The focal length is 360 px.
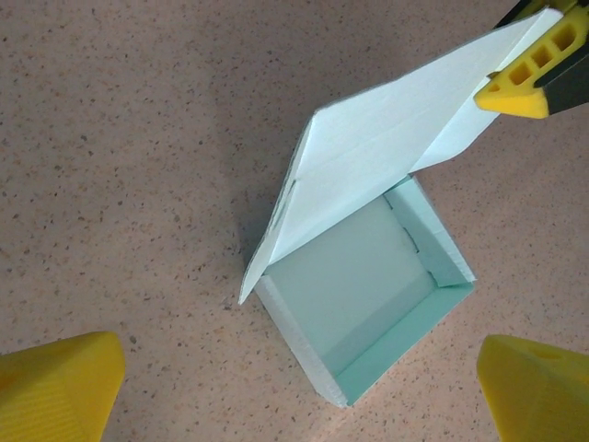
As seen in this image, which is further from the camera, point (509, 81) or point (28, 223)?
point (28, 223)

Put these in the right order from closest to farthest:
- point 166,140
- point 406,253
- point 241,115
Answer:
point 166,140 < point 241,115 < point 406,253

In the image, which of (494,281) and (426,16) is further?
(426,16)

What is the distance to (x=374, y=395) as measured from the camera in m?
0.28

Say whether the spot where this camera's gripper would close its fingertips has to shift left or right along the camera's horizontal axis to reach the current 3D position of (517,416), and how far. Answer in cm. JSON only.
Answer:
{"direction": "right", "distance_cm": 4.8}

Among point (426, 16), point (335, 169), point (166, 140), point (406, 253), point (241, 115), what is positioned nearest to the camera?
point (335, 169)

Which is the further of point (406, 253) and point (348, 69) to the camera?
point (348, 69)

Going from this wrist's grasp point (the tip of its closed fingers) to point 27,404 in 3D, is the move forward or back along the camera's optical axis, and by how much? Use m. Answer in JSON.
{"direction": "back", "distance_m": 0.030}

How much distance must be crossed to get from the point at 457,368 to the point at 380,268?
11.5 centimetres

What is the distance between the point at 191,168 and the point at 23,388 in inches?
8.61

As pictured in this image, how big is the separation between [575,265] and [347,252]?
293 millimetres

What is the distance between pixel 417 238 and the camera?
318 mm

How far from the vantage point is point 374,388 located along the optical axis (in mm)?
282

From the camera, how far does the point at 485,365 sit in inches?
3.57

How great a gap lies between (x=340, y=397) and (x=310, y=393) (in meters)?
0.04

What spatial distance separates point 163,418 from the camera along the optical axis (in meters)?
0.23

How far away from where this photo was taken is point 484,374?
9.1cm

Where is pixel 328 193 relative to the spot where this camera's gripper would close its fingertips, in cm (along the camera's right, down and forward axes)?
(1.6, -4.8, 9.3)

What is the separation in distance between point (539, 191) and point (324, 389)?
344mm

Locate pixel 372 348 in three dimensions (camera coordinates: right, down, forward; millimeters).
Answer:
(61, 101, 282)

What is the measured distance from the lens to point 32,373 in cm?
6.9

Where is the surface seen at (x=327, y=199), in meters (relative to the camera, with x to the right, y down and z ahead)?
(0.018, -0.011, 0.194)

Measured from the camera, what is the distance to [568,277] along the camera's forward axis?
39.2 cm

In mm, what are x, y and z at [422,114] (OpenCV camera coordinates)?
(64, -53, 178)

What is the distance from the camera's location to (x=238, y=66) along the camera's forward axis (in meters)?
0.30

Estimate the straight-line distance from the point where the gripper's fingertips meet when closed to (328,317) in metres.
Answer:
0.19

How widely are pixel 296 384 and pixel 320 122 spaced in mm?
212
